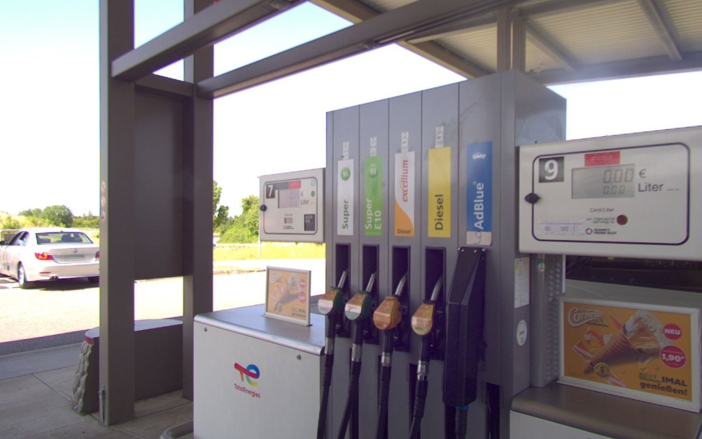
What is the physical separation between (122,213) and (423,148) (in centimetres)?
264

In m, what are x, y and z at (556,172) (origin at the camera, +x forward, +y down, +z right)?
(1.48, -0.14, 0.65)

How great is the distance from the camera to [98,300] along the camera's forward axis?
9891 millimetres

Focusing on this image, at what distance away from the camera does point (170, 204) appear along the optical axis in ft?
13.2

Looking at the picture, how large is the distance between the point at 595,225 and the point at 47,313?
368 inches

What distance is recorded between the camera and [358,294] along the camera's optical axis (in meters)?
10.4

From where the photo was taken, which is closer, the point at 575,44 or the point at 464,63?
the point at 575,44

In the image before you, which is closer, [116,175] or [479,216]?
[479,216]

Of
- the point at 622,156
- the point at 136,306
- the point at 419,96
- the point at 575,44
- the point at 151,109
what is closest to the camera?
the point at 622,156

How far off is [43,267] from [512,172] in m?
12.7

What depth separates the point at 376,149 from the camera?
182 cm

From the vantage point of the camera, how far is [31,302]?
958cm

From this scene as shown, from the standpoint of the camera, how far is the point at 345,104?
1.96 metres

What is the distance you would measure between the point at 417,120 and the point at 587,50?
2.08 ft

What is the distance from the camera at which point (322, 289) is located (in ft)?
37.2

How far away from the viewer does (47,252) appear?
11.1 m

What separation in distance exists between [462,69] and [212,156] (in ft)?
9.92

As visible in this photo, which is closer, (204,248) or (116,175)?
(116,175)

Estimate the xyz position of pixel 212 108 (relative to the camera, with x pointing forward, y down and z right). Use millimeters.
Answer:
(4148, -962, -1229)

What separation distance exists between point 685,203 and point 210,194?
11.8 ft

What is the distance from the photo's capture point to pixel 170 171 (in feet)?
13.3

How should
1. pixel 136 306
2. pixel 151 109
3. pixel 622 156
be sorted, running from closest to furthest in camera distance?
pixel 622 156
pixel 151 109
pixel 136 306

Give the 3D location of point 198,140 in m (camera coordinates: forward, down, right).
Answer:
(4.04, -0.66, -1.33)
